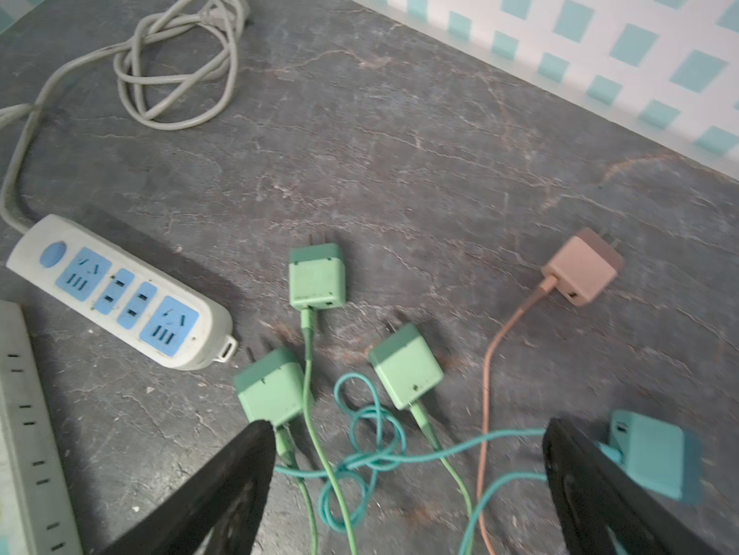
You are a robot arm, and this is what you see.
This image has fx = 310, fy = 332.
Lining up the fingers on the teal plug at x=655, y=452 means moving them 16.4 cm to the right and 10.7 cm down.
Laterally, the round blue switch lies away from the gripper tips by 28.5 cm to the left.
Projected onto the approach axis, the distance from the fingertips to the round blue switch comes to 17.1 cm.
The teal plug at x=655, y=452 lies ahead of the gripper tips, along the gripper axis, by 6.7 cm.
